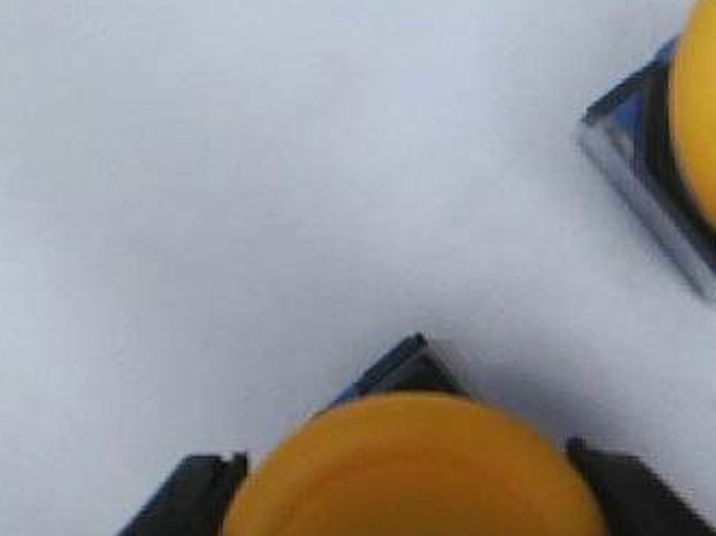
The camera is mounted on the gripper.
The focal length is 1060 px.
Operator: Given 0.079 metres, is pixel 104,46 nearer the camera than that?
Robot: No.
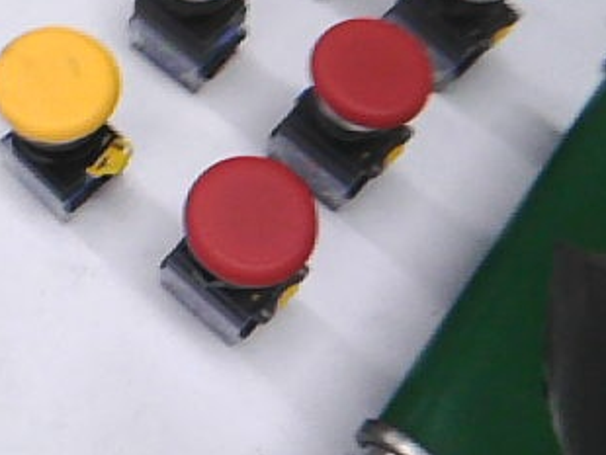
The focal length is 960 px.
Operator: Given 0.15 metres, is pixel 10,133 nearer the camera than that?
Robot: No.
